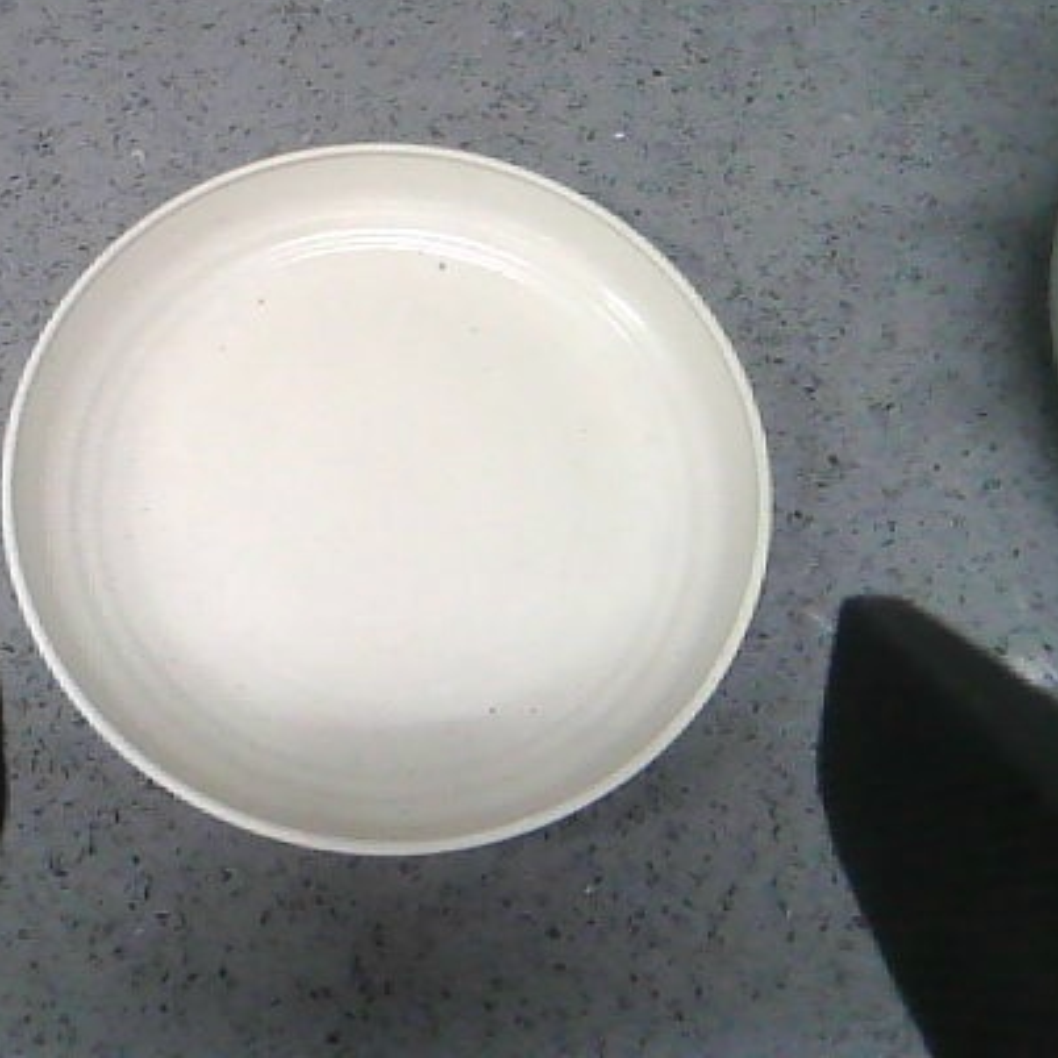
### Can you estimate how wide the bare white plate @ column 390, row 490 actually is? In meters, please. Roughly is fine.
0.19 m

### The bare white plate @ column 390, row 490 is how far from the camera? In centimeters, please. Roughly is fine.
35 cm

